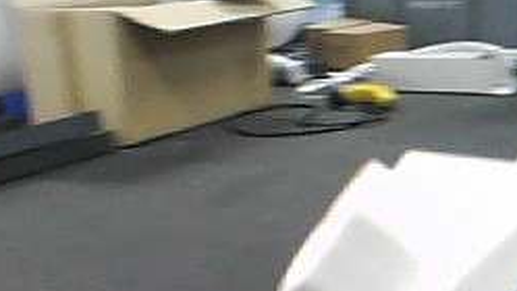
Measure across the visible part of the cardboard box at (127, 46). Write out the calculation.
True span ≈ 54.5 cm
Endpoints: (19, 18), (268, 83)
Span in the image = sqrt((268 - 19)^2 + (83 - 18)^2) = 257 px
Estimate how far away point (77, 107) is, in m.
1.99
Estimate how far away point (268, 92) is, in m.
2.28
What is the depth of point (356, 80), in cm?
238.4
